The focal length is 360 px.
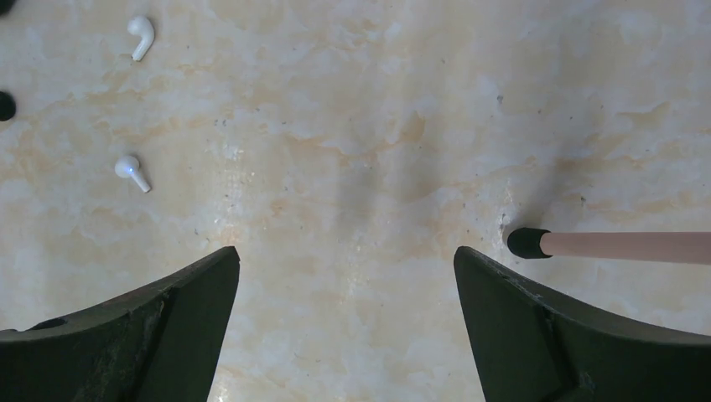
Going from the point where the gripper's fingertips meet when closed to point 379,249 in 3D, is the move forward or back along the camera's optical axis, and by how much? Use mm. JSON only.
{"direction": "forward", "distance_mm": 112}

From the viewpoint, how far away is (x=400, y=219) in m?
0.255

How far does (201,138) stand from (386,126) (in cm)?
14.0

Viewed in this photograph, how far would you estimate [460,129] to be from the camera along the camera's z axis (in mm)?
240

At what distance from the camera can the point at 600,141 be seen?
226 mm

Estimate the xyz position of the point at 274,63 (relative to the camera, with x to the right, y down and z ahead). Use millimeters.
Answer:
(-57, -99, 256)

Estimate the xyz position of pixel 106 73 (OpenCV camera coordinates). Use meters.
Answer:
(-0.195, -0.102, 0.280)

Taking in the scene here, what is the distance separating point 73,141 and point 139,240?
3.84 inches

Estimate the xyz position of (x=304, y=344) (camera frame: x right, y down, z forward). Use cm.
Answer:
(-4.0, 11.0, 28.2)

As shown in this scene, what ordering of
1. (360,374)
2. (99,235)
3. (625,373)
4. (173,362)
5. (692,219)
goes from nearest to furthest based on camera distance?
(625,373), (173,362), (692,219), (360,374), (99,235)

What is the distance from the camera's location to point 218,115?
10.57 inches

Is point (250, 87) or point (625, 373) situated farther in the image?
point (250, 87)

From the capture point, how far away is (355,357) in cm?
27.6

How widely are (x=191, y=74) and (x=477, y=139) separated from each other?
0.694 ft

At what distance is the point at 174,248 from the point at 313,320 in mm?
127

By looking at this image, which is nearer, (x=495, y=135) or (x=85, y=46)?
(x=495, y=135)

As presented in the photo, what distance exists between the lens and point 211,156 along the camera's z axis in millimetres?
274

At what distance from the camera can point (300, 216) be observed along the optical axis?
0.268 meters

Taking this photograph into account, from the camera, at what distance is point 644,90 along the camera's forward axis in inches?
8.59

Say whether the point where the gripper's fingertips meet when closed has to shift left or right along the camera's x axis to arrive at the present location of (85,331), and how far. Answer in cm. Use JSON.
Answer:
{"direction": "left", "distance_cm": 4.5}

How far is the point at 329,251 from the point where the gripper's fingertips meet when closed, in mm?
121

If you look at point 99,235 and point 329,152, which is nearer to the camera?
point 329,152

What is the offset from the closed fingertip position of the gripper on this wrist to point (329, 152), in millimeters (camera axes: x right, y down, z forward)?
(-15, -57, 109)

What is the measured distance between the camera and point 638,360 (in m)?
0.054

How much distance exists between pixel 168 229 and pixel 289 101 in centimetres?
14.2

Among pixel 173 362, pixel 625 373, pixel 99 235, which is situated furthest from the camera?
pixel 99 235

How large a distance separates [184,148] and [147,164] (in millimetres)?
35
